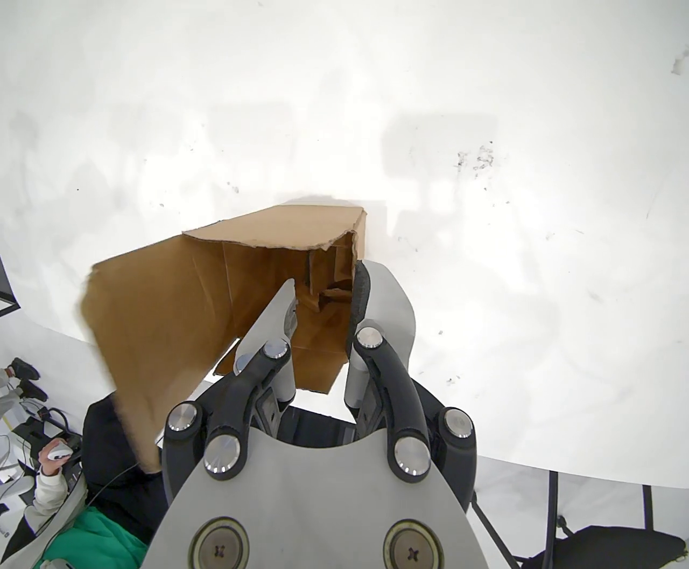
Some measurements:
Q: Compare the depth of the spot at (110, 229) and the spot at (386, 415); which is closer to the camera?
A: the spot at (386, 415)
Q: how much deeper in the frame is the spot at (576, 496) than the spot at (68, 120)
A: ~34.1 inches
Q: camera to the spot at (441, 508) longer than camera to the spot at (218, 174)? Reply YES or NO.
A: NO
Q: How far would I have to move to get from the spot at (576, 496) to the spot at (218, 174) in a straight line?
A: ~77.7 inches
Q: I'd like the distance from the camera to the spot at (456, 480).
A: ~2.2 inches
